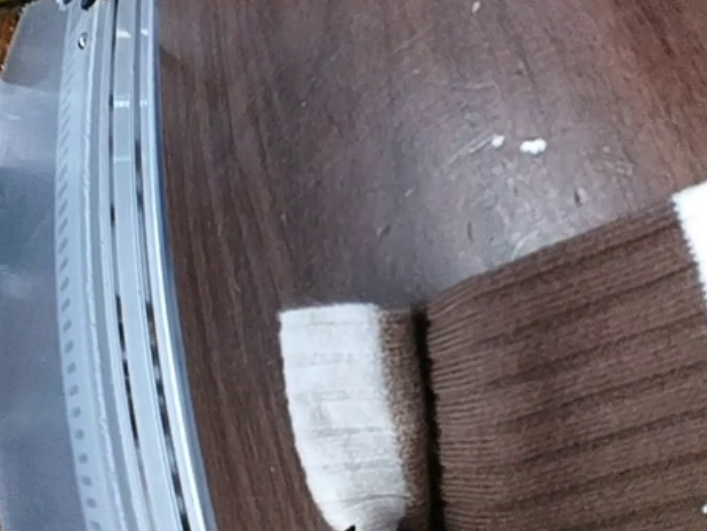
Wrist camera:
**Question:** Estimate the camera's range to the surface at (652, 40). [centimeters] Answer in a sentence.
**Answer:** The depth of the surface at (652, 40) is 7.0 centimetres.

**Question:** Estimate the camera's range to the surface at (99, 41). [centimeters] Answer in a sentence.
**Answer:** The depth of the surface at (99, 41) is 25.8 centimetres.

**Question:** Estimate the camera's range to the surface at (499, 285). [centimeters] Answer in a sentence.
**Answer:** The depth of the surface at (499, 285) is 8.7 centimetres.

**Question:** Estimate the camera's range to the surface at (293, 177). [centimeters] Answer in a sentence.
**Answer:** The depth of the surface at (293, 177) is 12.9 centimetres.

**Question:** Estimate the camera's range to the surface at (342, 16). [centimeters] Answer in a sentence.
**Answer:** The depth of the surface at (342, 16) is 12.1 centimetres.

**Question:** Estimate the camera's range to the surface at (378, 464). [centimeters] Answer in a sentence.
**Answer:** The depth of the surface at (378, 464) is 8.6 centimetres.

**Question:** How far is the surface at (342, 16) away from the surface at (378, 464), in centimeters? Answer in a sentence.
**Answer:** The distance from the surface at (342, 16) to the surface at (378, 464) is 10.0 centimetres.

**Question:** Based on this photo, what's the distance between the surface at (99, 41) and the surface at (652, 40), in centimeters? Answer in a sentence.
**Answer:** The estimated distance from the surface at (652, 40) to the surface at (99, 41) is 28.1 centimetres.

